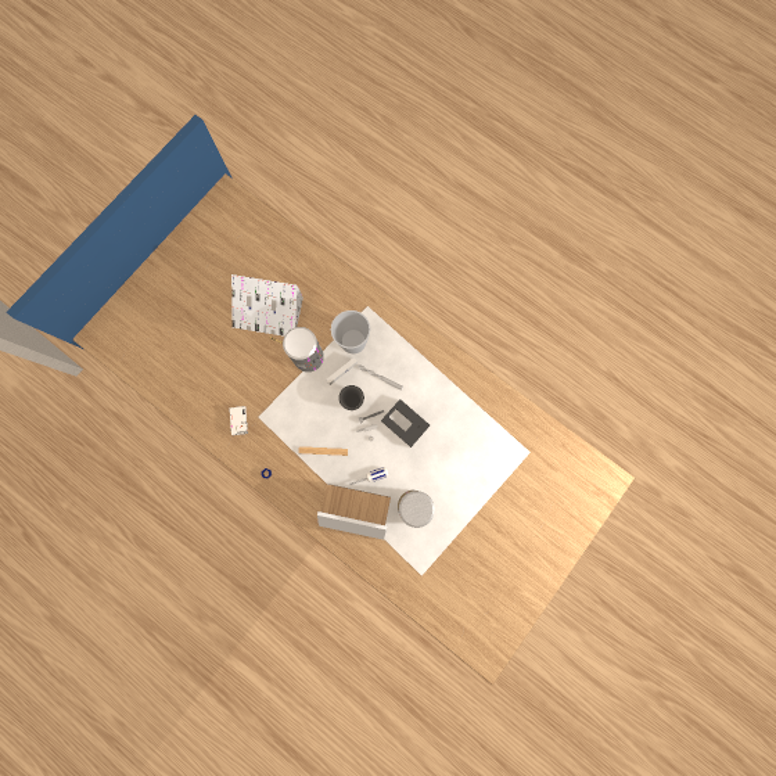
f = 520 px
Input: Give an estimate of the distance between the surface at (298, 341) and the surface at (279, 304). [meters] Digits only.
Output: 0.143
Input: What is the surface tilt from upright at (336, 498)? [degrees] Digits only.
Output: 90
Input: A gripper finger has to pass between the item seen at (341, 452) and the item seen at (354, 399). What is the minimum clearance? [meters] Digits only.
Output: 0.081
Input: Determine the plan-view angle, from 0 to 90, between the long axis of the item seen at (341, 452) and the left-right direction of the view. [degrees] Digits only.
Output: 3
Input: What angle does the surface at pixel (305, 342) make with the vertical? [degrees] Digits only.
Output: 89
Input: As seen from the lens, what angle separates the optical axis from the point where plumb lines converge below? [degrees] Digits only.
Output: 10
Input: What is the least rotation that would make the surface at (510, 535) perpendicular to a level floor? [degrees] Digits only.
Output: 90
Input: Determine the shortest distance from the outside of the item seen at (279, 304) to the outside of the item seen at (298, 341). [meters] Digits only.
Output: 0.023
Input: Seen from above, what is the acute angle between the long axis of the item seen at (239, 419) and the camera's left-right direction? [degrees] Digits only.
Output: 83
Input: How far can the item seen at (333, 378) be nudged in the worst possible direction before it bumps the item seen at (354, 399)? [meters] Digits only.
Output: 0.032
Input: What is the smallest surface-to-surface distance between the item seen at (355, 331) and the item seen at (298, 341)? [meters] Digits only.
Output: 0.030
